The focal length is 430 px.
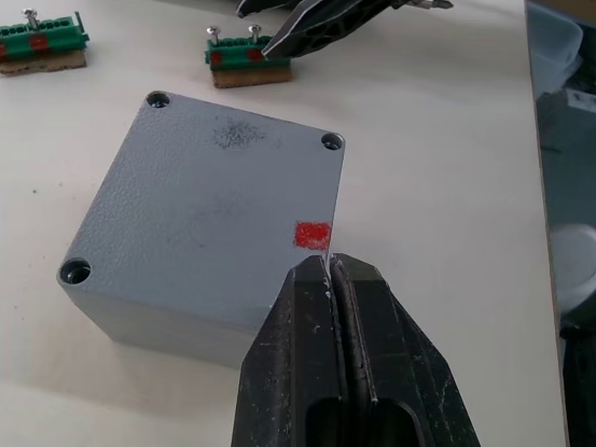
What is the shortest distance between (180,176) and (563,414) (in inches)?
6.88

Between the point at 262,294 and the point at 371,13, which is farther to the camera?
the point at 371,13

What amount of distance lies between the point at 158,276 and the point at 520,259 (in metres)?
0.171

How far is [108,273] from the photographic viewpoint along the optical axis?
0.112 meters

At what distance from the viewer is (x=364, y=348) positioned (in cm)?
6.4

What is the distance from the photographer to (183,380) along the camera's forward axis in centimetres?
15.1

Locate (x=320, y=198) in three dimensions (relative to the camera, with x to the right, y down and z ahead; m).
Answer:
(0.007, -0.008, 0.135)

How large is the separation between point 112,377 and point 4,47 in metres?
0.168

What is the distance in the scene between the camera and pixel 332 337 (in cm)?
6.5

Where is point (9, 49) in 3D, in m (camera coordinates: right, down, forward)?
(-0.140, -0.085, 0.203)

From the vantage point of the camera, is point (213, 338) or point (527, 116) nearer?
point (213, 338)

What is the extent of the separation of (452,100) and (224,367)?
198mm

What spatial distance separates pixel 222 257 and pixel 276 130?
52 mm

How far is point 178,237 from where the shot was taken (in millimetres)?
120

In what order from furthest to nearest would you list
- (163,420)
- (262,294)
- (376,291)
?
(163,420)
(262,294)
(376,291)

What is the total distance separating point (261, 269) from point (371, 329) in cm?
5.6

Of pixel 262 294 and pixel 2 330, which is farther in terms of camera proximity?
pixel 2 330

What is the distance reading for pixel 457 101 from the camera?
254 mm

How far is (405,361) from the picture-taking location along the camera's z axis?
0.204 feet

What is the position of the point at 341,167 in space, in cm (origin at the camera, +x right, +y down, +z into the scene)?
(1.4, -1.9, 14.4)

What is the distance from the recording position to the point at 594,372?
0.308 metres

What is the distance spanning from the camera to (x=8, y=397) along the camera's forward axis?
0.138 metres

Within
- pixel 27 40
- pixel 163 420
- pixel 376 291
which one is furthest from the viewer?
pixel 27 40
